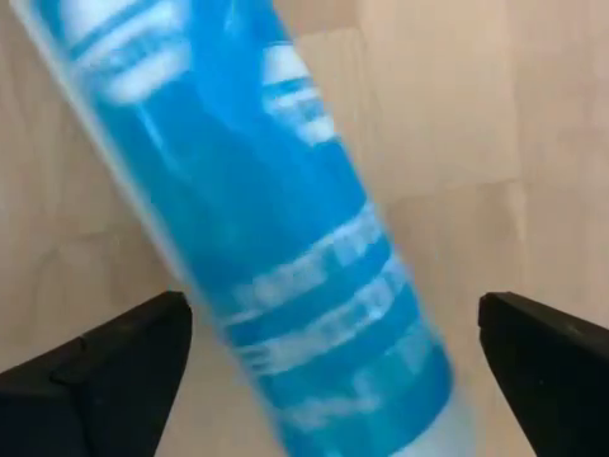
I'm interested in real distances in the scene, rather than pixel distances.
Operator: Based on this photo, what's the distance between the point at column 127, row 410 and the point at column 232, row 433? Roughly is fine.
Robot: 2 in
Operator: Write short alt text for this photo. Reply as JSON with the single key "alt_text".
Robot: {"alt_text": "Blurry close-up of a blue tube-shaped item with white markings on a wooden surface, between two black gripper fingers."}
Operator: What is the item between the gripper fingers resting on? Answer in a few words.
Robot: a light wooden surface
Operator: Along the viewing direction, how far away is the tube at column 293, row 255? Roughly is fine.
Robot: 3 in
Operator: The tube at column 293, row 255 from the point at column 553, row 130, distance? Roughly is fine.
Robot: 4 in
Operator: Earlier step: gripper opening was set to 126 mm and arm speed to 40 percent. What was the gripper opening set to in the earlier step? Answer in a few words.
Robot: 126 mm
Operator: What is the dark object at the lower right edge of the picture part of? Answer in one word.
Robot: gripper
